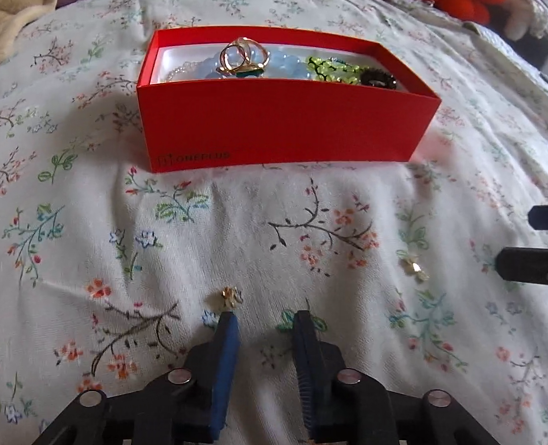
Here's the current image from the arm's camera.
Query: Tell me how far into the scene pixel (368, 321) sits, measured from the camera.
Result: That's 12.3 centimeters.
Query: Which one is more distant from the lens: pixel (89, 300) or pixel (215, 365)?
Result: Pixel (89, 300), by depth.
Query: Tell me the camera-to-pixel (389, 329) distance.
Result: Depth: 12.2 centimeters.
